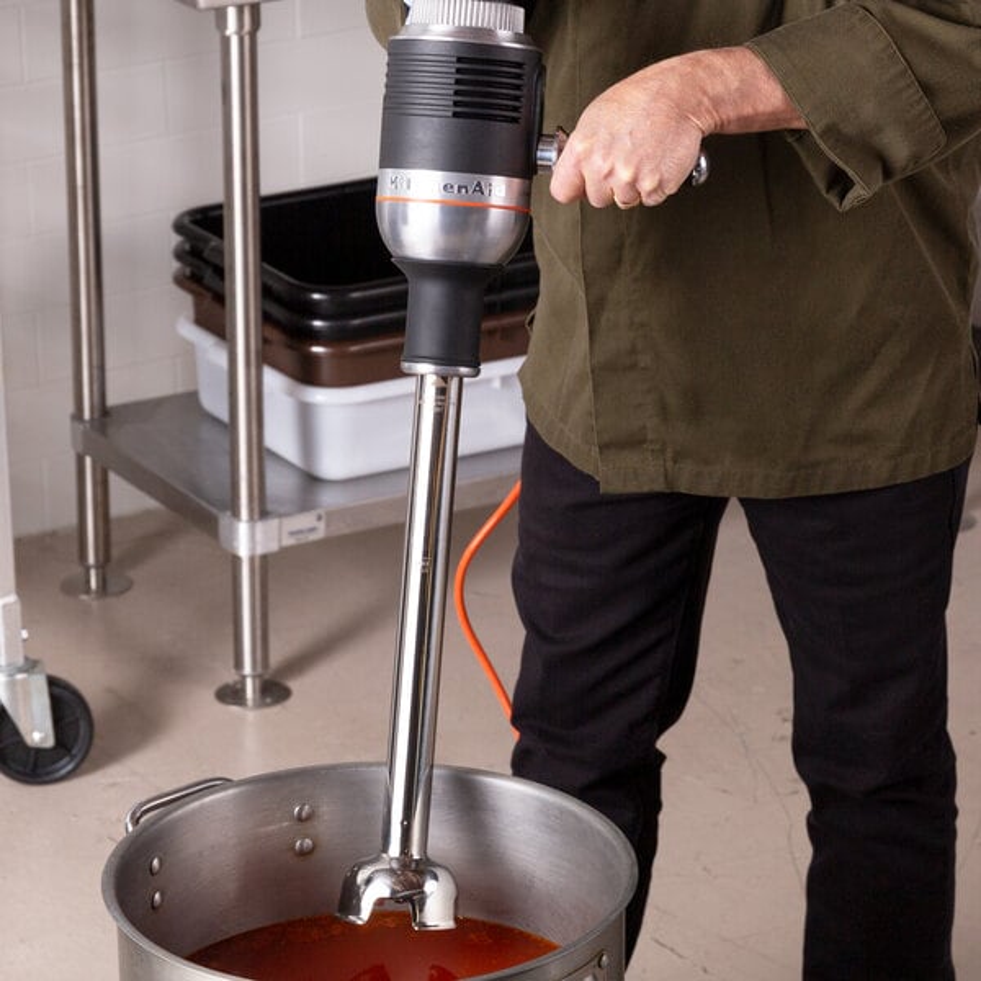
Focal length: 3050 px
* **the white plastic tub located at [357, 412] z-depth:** 11.5 feet
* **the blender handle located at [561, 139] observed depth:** 6.4 feet
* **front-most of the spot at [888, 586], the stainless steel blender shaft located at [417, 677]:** the stainless steel blender shaft located at [417, 677]
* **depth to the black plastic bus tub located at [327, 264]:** 12.6 feet
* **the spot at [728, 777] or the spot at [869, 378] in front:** the spot at [869, 378]
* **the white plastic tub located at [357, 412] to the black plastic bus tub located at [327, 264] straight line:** 1.3 feet
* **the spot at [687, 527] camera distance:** 7.7 feet
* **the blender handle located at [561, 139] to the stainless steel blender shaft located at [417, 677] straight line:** 1.2 feet
